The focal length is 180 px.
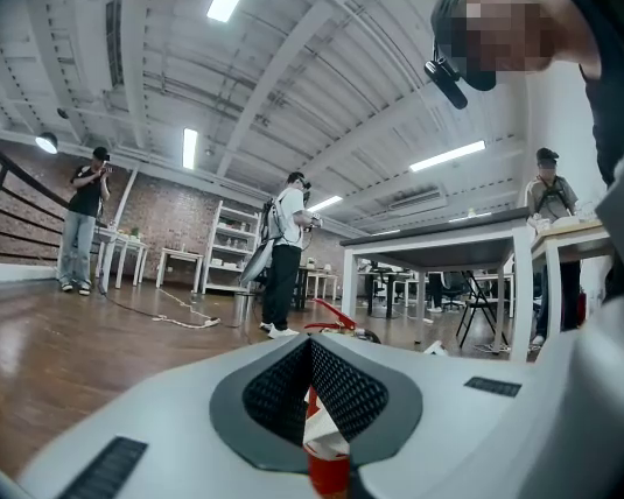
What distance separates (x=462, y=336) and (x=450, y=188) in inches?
151.66

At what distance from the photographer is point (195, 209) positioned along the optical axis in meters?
3.62

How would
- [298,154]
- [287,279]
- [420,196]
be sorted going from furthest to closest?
[420,196], [298,154], [287,279]

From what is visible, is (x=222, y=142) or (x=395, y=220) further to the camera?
(x=395, y=220)

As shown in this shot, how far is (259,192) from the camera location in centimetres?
424.9

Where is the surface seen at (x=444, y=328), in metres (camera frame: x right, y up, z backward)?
(1.793, -1.075, -1.951)

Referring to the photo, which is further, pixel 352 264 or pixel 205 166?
pixel 205 166

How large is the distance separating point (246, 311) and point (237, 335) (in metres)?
0.59

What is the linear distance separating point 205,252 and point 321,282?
11.909ft

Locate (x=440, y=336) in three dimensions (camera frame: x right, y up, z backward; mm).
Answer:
(1435, -982, -1616)

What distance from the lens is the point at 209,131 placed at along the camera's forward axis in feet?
8.55

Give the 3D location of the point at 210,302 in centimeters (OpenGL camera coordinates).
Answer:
(-159.3, -84.6, -249.3)

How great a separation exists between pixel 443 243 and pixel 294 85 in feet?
8.63

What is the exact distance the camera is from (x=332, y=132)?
2.66 meters

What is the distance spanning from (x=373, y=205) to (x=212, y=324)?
5.16 meters

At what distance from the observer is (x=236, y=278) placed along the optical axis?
4101 millimetres

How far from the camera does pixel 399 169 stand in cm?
342.4

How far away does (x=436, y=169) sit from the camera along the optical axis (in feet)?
9.88

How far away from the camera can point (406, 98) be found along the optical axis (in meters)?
1.75

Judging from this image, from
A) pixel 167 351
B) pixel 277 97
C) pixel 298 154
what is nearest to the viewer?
pixel 167 351

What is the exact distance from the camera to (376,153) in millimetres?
3039

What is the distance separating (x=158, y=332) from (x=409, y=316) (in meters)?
3.57
